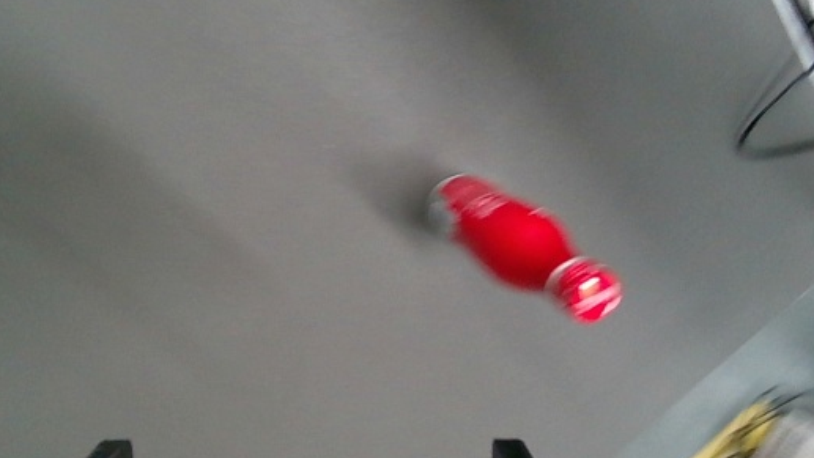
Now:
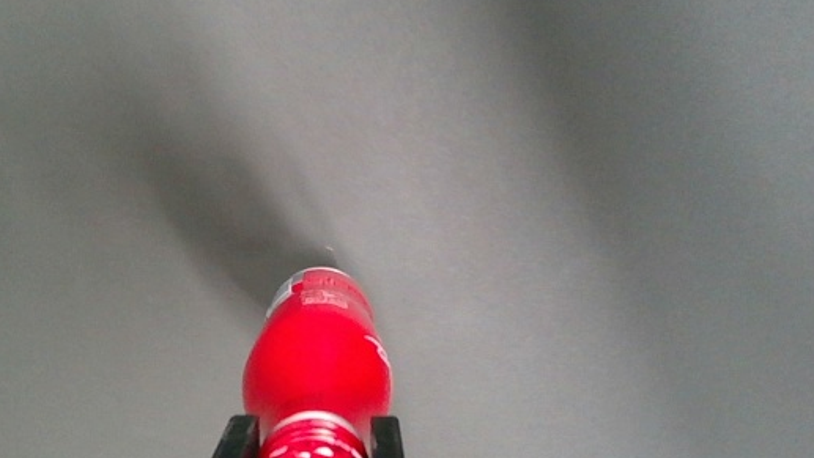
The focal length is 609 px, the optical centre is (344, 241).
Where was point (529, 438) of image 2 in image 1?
hidden
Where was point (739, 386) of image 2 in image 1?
[656, 155]
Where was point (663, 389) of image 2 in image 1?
[603, 175]
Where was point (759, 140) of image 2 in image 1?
out of view
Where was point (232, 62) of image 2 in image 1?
[208, 21]
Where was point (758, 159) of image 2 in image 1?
out of view
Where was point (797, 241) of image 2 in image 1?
[673, 32]
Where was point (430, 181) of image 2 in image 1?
[390, 70]
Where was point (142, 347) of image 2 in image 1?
[209, 270]
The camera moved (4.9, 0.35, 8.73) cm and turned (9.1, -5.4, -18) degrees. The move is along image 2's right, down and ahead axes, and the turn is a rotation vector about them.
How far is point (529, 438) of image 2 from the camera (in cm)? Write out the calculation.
Same point in image 1: hidden, so can't triangulate
Depth ≈ 38.1 cm
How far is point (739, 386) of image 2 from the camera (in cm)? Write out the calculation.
Same point in image 1: (656, 155)
Lens distortion: small
With the camera's turn undone = (656, 155) rotated by (-9.1, 5.4, 18) degrees = (729, 364)
Parallax in y = 364 - 386 = -22 px
Pixels from centre = 364 - 241 = 123 px
Depth = (focal length · move down - pixels from centre · move ahead) / parallax = (609 · 0.35 - 123 · 8.73) / (-22) = (213.15 - 1073.79) / (-22) = -860.64 / (-22) = 39.1 cm
